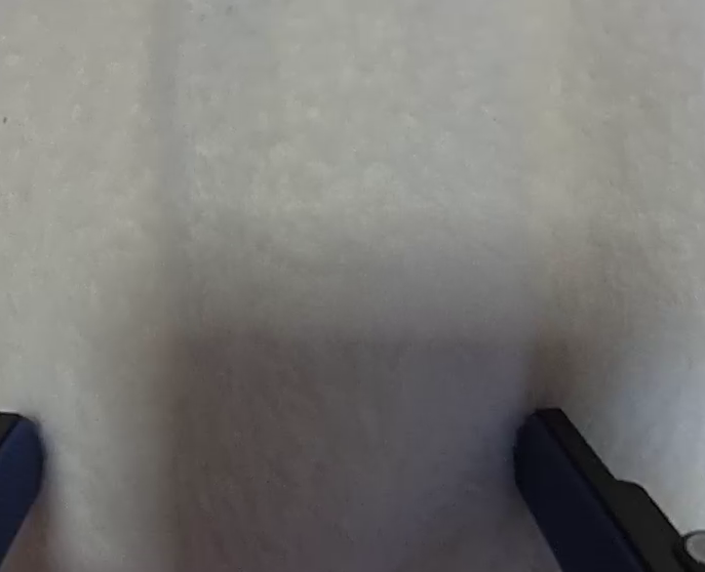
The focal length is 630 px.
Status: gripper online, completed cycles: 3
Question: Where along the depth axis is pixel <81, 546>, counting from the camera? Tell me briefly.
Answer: Somewhere near 12.1 centimetres.

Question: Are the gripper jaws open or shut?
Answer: Open.

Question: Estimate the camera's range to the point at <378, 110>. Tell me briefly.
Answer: Roughly 11.8 centimetres.

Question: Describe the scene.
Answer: A pale, greyish-white surface with a slightly mottled texture fills the view. A soft-edged dark shadow falls across the lower middle. Two dark gripper fingers show at the lower left and lower right, with nothing held between them.

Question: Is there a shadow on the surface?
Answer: Yes, a soft shadow covers the lower middle of the surface.

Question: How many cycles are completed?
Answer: The status message reports 3 completed cycles.

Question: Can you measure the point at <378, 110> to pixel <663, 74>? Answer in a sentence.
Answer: It's about 6.0 centimetres.

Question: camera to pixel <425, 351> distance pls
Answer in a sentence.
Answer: It's roughly 11.4 centimetres from the lens.

